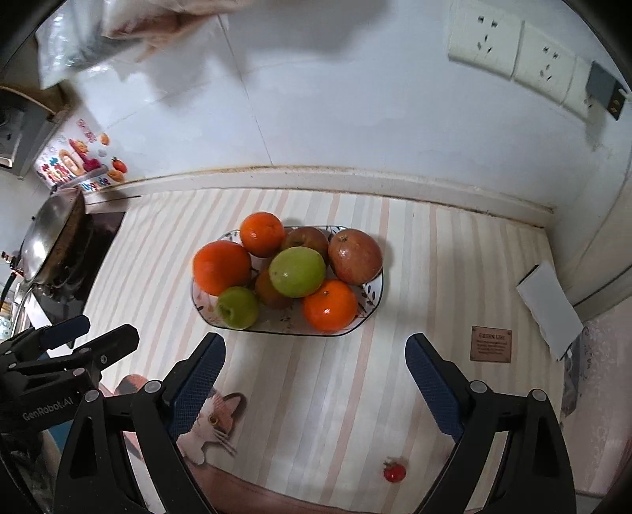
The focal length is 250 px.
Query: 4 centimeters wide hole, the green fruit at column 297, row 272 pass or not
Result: No.
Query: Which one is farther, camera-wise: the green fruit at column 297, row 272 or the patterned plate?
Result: The patterned plate.
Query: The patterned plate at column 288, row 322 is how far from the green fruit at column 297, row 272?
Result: 9.3 centimeters.
